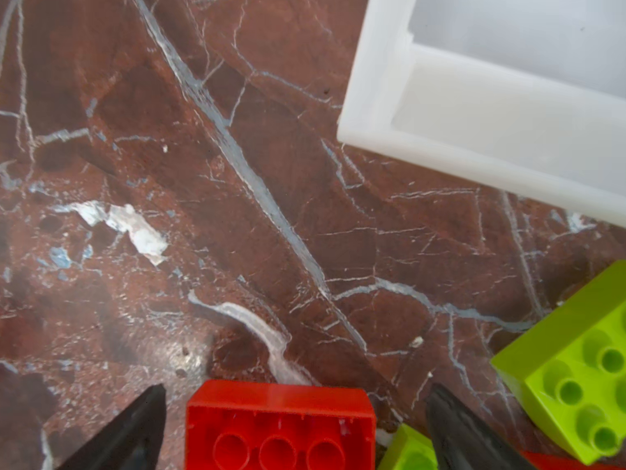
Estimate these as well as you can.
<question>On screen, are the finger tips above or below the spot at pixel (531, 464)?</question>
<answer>The finger tips appear above the spot at pixel (531, 464) in the frame.</answer>
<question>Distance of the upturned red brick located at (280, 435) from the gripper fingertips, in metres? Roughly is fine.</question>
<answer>My estimate: 0.01 m.</answer>
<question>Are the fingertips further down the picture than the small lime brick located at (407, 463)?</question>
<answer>No.</answer>
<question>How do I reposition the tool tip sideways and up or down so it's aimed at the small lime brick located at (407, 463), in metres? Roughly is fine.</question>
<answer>That's 0.04 m right and 0.02 m down.</answer>
